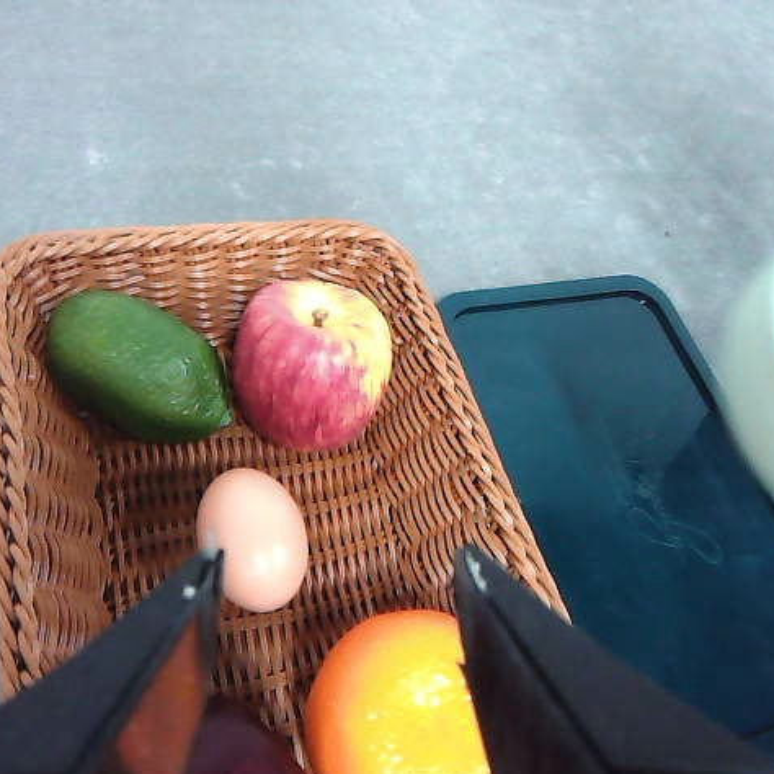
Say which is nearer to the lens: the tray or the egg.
The egg
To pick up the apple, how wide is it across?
Roughly 6.9 centimetres
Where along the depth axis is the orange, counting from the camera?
Roughly 24.7 centimetres
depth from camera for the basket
Roughly 27.4 centimetres
